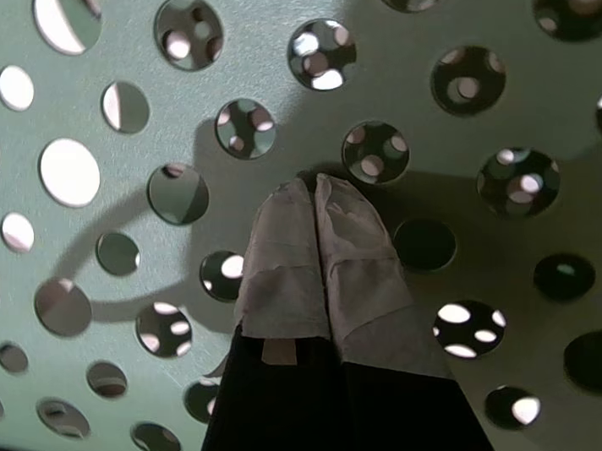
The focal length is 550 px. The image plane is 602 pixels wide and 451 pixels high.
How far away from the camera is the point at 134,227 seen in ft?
0.729

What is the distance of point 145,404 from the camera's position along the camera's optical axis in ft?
0.704

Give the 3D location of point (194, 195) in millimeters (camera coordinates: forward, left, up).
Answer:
(223, 45, 12)

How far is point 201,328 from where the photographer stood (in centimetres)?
24.0

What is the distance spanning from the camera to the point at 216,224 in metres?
0.229

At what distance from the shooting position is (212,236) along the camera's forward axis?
0.753 ft

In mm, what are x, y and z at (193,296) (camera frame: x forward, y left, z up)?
(232, 47, -30)

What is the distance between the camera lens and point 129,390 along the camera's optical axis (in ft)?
0.707

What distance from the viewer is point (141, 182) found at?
0.215 m

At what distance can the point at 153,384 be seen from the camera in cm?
21.6

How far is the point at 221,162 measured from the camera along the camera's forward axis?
21.7cm
